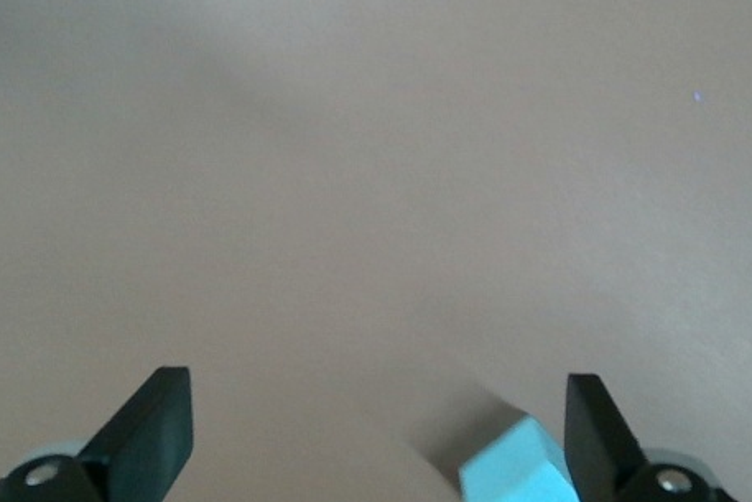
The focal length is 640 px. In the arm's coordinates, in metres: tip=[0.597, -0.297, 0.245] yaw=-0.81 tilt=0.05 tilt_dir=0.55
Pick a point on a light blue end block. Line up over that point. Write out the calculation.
Light blue end block: at (519, 494)
Going straight down, the gripper lands at: (401, 245)
Offset right in the image ≈ 0.064 m
Offset up in the image ≈ -0.129 m
Image right, in the arm's axes = (cos(yaw), sin(yaw)) = (cos(-0.81), sin(-0.81)) = (0.689, -0.724)
Image up, in the arm's axes = (-sin(yaw), cos(yaw)) = (0.724, 0.689)
Move = offset right × image right + offset up × image up = 0.064 × (0.689, -0.724) + (-0.129) × (0.724, 0.689) = (-0.049, -0.135) m
New position = tip + move = (0.597, -0.297) + (-0.049, -0.135) = (0.548, -0.432) m
Length of the move = √((-0.049)² + (-0.135)²) = 0.144 m
Lined up before the move (within 0.02 m)? 0.144 ≥ 0.02, so no
